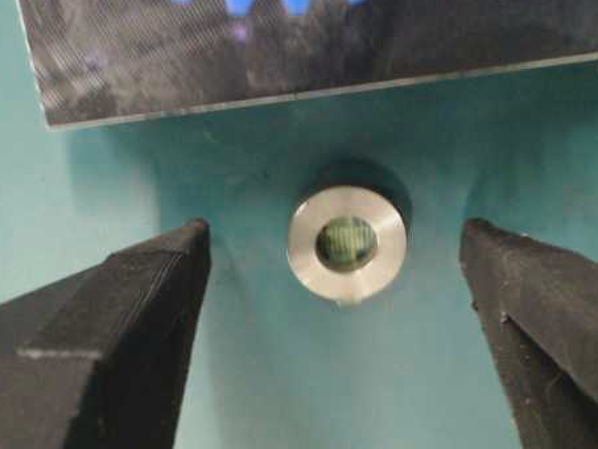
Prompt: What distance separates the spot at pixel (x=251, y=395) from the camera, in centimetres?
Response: It's roughly 18 cm from the lens.

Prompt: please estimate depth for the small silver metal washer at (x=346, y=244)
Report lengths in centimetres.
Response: It's about 17 cm away.

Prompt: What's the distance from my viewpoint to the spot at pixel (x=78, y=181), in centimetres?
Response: 17 cm.

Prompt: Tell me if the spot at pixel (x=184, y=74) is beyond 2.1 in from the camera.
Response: yes

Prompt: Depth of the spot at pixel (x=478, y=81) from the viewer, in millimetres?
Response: It's about 160 mm away.

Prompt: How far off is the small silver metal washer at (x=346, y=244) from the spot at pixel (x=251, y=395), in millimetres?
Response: About 40 mm, straight-line.

